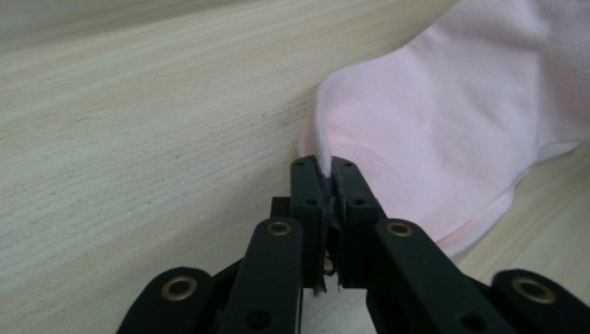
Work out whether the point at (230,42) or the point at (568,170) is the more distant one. The point at (568,170), by depth.
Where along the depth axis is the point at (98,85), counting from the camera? Estimated at 11.5 centimeters.
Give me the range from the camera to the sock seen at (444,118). Its depth is about 13.7 centimeters.
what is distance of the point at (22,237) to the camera The point at (22,237) sits about 9.1 centimeters away.
